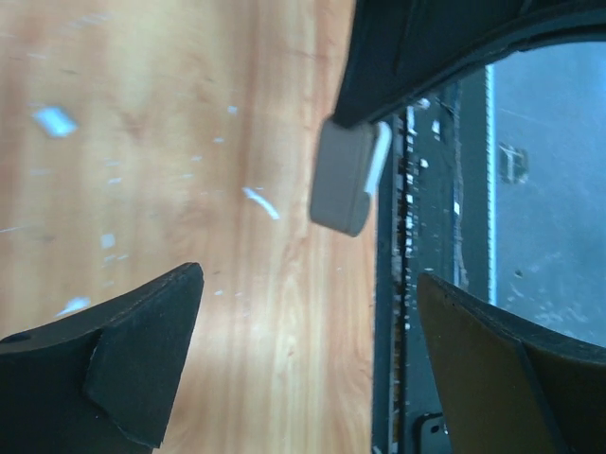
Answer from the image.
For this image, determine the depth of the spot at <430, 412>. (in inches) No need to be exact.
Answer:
14 inches
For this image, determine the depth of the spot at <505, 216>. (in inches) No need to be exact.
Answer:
17 inches
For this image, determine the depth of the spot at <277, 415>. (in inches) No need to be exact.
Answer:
11 inches
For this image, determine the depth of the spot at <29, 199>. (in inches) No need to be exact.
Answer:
8 inches
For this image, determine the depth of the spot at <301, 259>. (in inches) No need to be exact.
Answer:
12 inches
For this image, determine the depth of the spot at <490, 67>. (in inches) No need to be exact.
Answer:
17 inches
